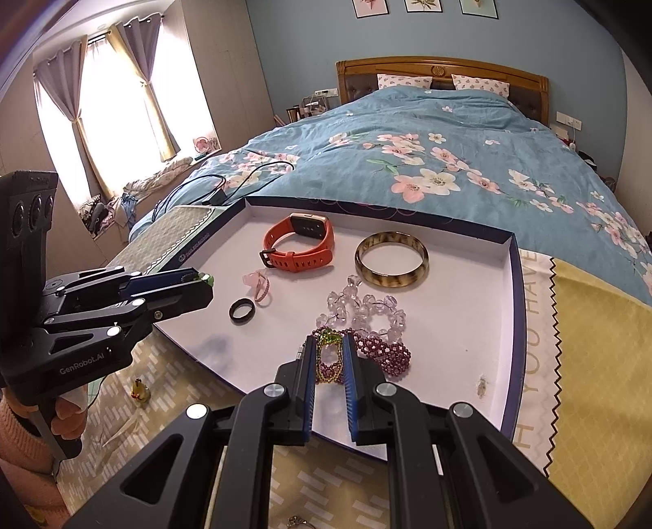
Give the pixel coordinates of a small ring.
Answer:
[299, 521]

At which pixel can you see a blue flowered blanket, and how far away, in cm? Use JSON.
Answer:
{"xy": [428, 134], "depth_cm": 65.0}

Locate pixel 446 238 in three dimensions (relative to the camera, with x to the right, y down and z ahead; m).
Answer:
(0.103, -0.038, 0.198)

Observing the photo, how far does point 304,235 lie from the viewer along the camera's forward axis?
249 mm

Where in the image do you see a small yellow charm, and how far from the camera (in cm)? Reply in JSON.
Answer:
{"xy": [139, 391], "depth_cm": 14.3}

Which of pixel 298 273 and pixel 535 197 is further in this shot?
pixel 535 197

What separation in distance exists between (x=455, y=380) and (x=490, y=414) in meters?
0.032

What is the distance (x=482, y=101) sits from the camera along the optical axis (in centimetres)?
105.2

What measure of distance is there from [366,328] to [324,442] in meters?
0.078

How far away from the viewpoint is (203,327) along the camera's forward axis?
191 mm

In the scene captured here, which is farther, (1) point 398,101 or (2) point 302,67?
(2) point 302,67

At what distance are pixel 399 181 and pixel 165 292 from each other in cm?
41.9

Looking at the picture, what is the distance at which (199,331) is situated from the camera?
0.188m

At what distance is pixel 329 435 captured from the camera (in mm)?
120

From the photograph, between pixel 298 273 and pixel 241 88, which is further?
pixel 241 88

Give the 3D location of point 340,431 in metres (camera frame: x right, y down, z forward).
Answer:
(0.007, 0.083, 0.121)

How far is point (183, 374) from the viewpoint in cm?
16.2

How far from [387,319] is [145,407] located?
20.2 centimetres

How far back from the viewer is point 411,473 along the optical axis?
45 millimetres

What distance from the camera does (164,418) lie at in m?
0.135
